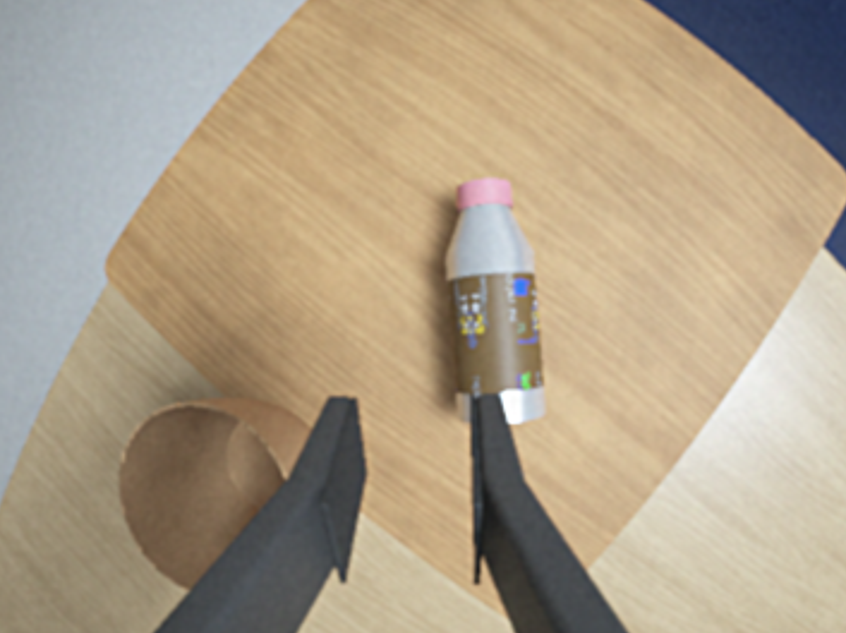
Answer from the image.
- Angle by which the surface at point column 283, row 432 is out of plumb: 4°
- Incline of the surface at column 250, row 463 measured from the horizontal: 0°
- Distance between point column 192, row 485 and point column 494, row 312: 0.195 m
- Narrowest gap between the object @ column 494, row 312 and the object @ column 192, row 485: 0.075 m
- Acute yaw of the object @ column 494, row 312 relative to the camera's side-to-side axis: 86°
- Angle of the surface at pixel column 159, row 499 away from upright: 4°
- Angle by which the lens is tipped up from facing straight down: 6°
